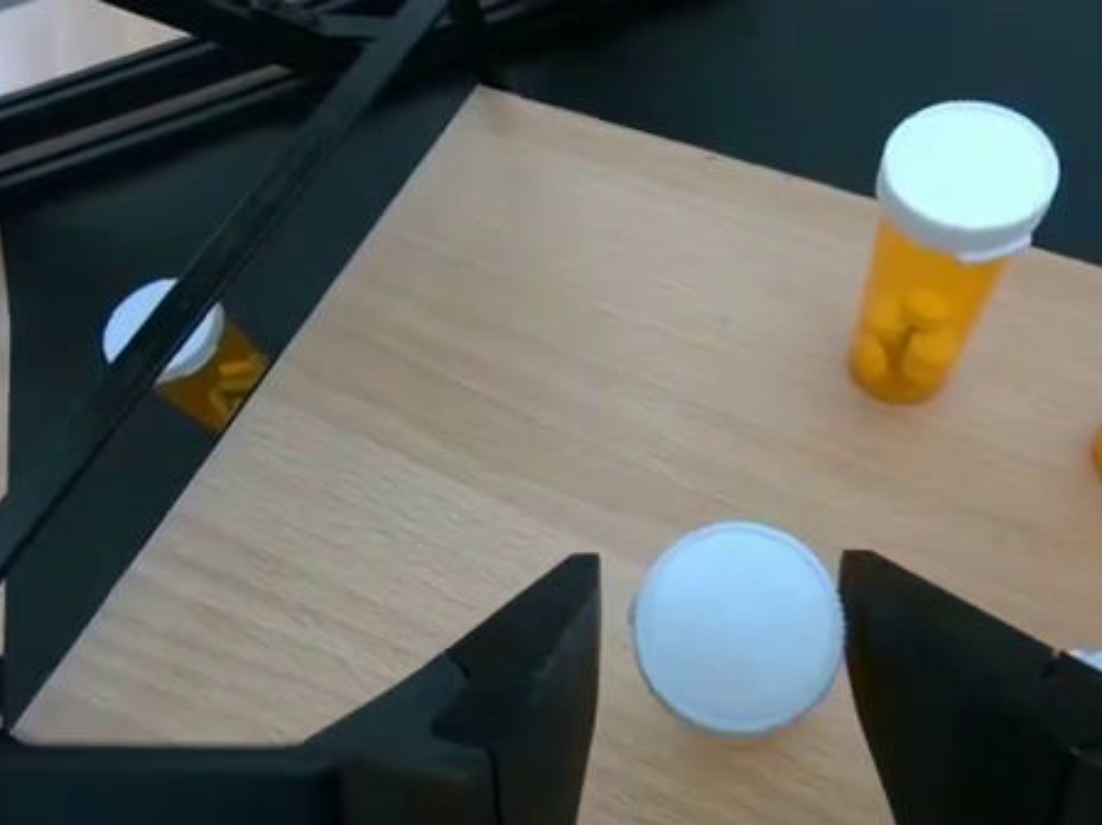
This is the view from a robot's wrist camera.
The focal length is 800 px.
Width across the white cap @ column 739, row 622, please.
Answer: 2.5 centimetres
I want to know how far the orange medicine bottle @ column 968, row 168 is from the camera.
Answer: 12.2 centimetres
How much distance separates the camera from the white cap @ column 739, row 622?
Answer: 9.8 centimetres
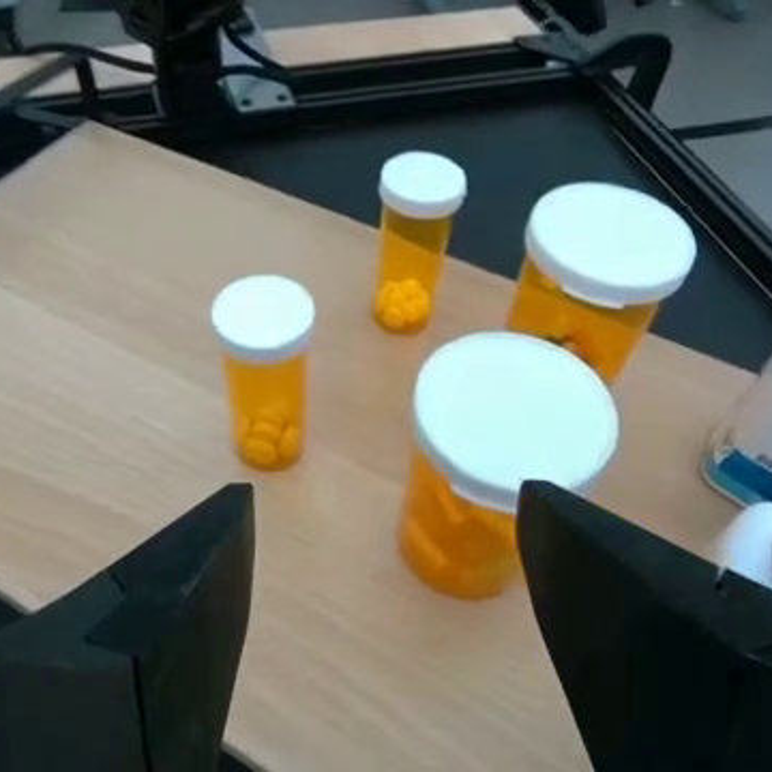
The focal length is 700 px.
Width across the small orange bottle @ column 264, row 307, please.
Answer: 2.1 centimetres
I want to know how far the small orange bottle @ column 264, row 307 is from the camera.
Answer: 17.9 centimetres
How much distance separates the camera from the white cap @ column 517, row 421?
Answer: 15.1 centimetres
